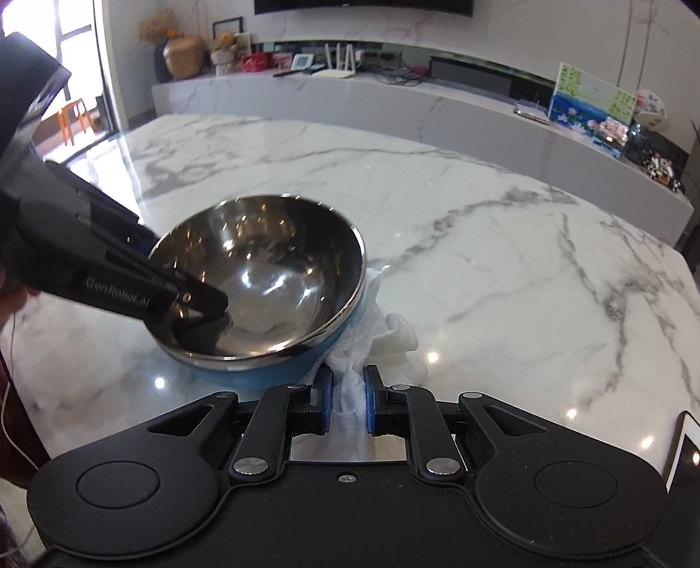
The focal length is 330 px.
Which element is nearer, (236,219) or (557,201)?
(236,219)

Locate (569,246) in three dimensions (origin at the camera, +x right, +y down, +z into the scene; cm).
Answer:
(25.0, -5.5, 30.8)

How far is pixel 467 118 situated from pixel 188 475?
56.43 inches

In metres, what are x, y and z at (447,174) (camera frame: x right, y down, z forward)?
(0.130, -0.159, 0.399)

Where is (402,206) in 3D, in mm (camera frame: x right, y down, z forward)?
(58, -94, 339)

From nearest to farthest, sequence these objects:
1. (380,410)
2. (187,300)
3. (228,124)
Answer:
(380,410)
(187,300)
(228,124)

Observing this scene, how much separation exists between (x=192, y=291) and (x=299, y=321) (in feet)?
0.21

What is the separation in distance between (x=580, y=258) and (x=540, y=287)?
95mm

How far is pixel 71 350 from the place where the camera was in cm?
20.3

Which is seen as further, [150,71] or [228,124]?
[150,71]

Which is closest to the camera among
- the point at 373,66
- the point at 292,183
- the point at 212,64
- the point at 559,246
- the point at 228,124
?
the point at 559,246

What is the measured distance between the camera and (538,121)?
1056mm

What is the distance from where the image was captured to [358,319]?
0.15 metres

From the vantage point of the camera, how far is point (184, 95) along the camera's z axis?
5.703 feet

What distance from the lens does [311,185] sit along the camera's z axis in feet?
1.20

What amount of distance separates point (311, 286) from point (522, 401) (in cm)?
15.8

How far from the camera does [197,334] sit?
177 mm

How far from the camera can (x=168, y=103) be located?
6.101ft

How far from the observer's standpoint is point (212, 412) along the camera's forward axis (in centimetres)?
7.6

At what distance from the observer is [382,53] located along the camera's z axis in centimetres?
131.4

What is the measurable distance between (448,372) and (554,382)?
0.278 ft

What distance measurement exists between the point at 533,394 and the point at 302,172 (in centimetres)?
35.0
